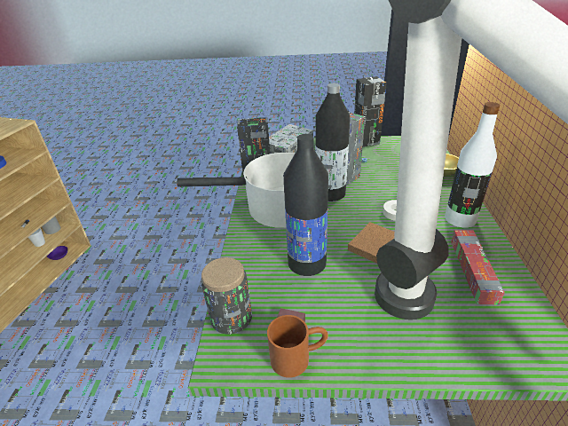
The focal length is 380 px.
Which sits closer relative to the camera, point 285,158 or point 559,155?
point 559,155

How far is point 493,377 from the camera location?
0.639m

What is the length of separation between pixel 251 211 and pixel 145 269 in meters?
1.068

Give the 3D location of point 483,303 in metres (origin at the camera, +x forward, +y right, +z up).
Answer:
(0.760, 0.394, -0.178)

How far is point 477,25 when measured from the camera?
436 mm

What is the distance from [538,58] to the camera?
0.403m

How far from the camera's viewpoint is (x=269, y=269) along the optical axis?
87.0 cm

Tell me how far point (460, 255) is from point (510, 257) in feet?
0.390

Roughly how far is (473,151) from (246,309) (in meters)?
0.601

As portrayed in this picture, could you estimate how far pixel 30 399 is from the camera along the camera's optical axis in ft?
4.447

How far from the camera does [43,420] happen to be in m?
1.295

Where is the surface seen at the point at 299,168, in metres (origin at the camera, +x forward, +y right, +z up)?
(0.709, 0.029, 0.083)

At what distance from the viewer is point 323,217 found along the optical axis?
2.532ft

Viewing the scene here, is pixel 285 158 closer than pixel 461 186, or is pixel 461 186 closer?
pixel 461 186

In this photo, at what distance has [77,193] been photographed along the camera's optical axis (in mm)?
2467

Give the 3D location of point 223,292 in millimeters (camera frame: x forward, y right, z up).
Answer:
(666, -105, -138)

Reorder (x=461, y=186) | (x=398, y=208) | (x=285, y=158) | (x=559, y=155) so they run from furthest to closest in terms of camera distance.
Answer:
(x=285, y=158), (x=461, y=186), (x=559, y=155), (x=398, y=208)

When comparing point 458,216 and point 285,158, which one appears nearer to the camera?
point 458,216

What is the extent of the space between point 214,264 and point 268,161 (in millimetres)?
462

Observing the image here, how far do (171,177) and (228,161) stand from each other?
1.357 feet

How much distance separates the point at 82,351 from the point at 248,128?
3.678 ft

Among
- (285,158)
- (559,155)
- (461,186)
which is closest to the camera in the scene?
(559,155)

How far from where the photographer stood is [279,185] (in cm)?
113.8
